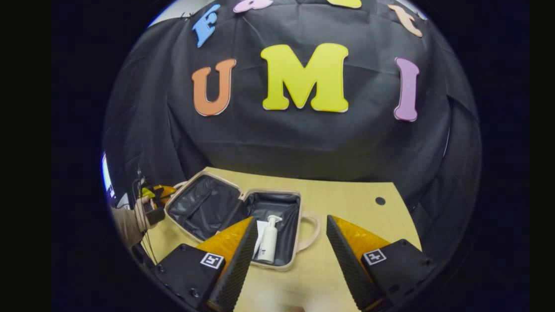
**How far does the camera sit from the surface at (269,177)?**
83.1cm.

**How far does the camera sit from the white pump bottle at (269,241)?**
42.2cm.

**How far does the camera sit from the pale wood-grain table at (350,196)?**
64.3cm.

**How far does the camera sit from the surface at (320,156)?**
72.2cm.

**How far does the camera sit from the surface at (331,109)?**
61.7cm.

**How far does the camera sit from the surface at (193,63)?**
72.0cm.

